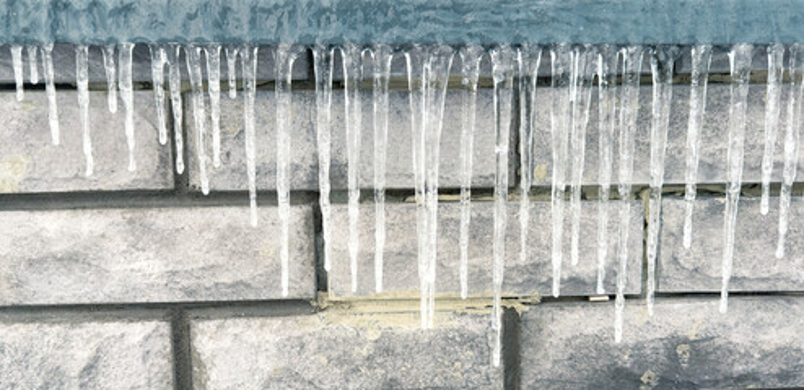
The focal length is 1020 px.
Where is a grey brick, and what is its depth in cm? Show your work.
Location: (339, 147)
Opposite edges: (189, 147), (511, 143)
Size in pixels = √((511 − 189)² + (147 − 143)²) = 322 px
Actual size ≈ 25.4 cm
Depth = focal length × actual size / size in pixels = 1020 × 25.4 / 322 = 80.5 cm
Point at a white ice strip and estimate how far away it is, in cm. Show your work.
Location: (502, 179)
Opposite edges: (495, 364), (505, 46)
Size in pixels = √((505 − 495)² + (364 − 46)²) = 318 px
Actual size ≈ 24.3 cm
Depth = focal length × actual size / size in pixels = 1020 × 24.3 / 318 = 77.9 cm
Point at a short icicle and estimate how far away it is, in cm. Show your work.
Location: (627, 173)
Opposite edges: (617, 342), (633, 46)
Size in pixels = √((633 − 617)² + (342 − 46)²) = 296 px
Actual size ≈ 22.9 cm
Depth = focal length × actual size / size in pixels = 1020 × 22.9 / 296 = 78.9 cm
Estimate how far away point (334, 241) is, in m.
0.820
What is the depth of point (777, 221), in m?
0.828
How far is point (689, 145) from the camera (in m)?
0.801
